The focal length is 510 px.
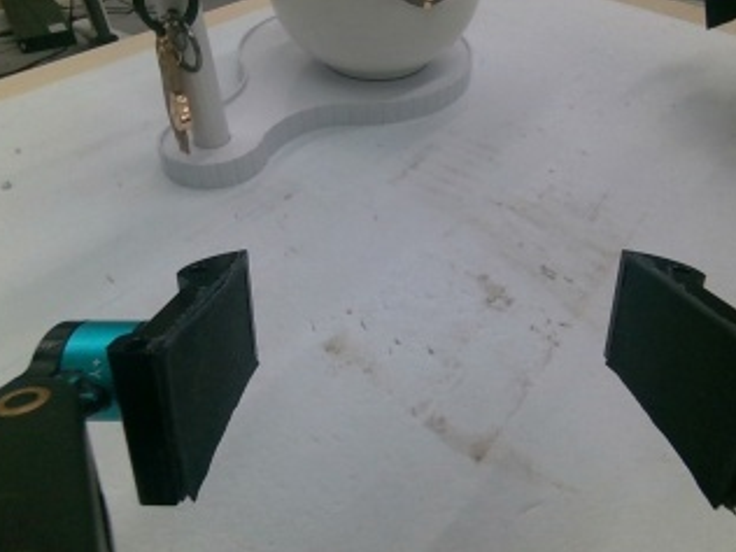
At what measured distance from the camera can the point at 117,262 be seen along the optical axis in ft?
0.77

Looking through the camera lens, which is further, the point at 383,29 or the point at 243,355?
the point at 383,29

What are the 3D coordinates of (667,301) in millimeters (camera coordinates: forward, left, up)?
(88, -53, -5)

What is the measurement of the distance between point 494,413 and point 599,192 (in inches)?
6.27

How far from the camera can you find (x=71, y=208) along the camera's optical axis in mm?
261

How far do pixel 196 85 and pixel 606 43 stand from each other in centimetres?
35.8

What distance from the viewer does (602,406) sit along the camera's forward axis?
18.8cm

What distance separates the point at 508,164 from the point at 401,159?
2.48 inches

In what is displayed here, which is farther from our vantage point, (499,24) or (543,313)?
(499,24)

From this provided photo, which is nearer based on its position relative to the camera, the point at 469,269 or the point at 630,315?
the point at 630,315

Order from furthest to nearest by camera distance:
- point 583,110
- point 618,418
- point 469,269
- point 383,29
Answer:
point 583,110
point 383,29
point 469,269
point 618,418

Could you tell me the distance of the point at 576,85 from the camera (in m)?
0.37

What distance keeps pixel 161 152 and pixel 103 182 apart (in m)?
0.04

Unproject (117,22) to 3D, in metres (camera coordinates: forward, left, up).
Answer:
(1.769, 0.862, 0.877)

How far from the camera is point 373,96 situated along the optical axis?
1.044 ft

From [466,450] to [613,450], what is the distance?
5.3 cm

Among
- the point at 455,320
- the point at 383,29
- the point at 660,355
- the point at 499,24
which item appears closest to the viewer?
the point at 660,355

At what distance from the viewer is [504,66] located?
1.270 ft

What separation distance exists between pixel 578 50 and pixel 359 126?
229 millimetres

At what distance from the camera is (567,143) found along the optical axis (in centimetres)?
31.3

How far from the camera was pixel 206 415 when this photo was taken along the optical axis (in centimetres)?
8.3

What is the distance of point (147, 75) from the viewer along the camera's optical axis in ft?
1.18

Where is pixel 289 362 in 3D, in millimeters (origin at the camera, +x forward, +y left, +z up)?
(200, 30, -34)
